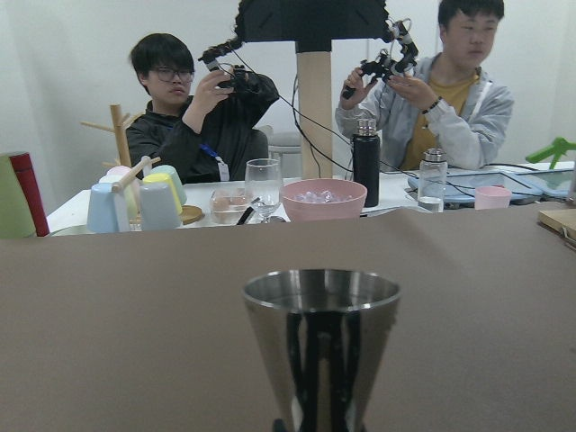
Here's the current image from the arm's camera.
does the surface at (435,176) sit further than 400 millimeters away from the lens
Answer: Yes
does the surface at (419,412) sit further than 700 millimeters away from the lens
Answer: No
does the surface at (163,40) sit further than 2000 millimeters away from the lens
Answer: No
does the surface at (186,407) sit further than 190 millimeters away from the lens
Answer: Yes
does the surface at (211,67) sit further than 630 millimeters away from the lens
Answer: Yes
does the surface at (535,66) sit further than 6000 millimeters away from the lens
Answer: No
